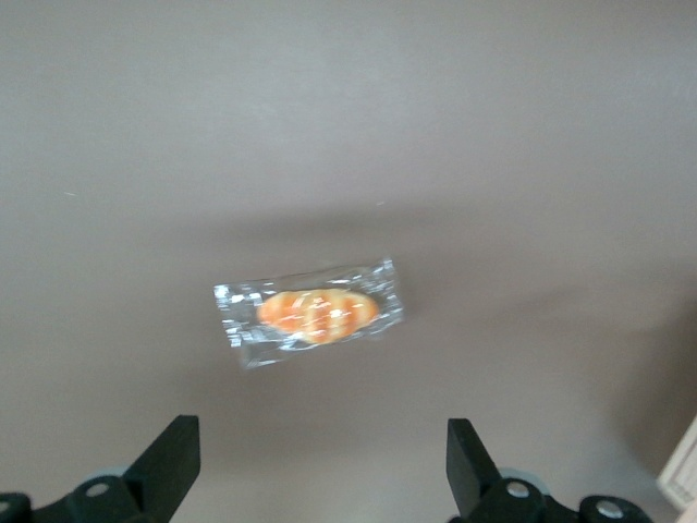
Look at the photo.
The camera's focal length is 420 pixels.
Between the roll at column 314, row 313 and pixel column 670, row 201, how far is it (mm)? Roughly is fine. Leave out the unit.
446
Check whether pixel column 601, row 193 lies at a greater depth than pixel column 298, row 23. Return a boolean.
True
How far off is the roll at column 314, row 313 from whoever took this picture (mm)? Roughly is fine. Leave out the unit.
492
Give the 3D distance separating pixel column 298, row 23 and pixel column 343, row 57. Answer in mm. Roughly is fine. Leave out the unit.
54
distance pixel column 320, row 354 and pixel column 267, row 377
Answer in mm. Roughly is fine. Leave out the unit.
72
